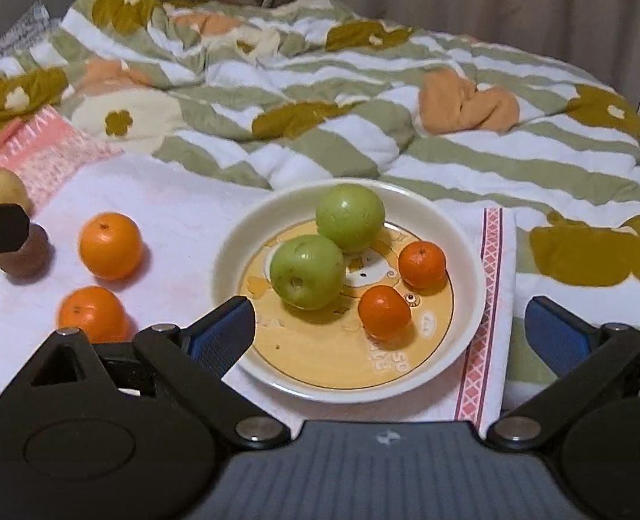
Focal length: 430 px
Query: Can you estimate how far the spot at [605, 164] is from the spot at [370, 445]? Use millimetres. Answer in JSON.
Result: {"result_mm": 845}
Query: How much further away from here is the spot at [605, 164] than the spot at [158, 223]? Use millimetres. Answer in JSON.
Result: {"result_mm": 282}
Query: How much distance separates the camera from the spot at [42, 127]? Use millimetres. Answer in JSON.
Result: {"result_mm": 540}
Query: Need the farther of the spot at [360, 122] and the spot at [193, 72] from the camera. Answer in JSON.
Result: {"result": "spot at [193, 72]"}
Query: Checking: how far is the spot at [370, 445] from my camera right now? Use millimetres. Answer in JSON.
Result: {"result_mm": 58}
